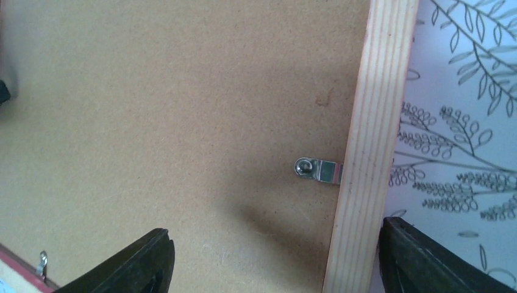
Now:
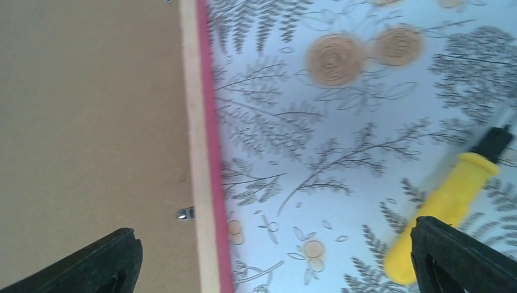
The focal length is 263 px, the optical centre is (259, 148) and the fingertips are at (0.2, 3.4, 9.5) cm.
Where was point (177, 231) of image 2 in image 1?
[292, 194]
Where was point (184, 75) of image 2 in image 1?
out of view
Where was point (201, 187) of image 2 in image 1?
[367, 132]
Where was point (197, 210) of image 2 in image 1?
[348, 177]
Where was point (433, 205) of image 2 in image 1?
out of view
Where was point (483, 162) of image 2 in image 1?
out of view
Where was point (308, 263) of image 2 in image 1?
out of view
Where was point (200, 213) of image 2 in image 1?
[353, 186]
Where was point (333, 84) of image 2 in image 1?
out of view
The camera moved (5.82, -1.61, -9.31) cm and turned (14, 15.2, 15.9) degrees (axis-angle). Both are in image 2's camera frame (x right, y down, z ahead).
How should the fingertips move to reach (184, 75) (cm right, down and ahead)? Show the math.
Match in image 1: out of view, so can't triangulate
Depth ≈ 19.7 cm
Right of the camera = (x - centre x) * depth / focal length = (184 - 259) * 19.7 / 263 = -5.6 cm
Down from the camera = (y - centre y) * depth / focal length = (75 - 148) * 19.7 / 263 = -5.5 cm
From the fingertips = (right, down, depth) - fingertips = (-5.6, -5.5, 19.7) - (0.2, 3.4, 9.5) = (-5.8, -8.9, 10.2) cm
Between the fingers? no
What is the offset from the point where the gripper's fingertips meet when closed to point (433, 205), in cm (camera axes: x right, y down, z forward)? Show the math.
Match in image 1: out of view, so can't triangulate
Depth ≈ 14.4 cm
Right of the camera ≈ 9.7 cm
Down from the camera ≈ 3.1 cm
From the fingertips = (right, down, depth) - fingertips = (9.7, 3.1, 14.4) - (0.2, 3.4, 9.5) = (9.5, -0.3, 4.9) cm
Between the fingers? no
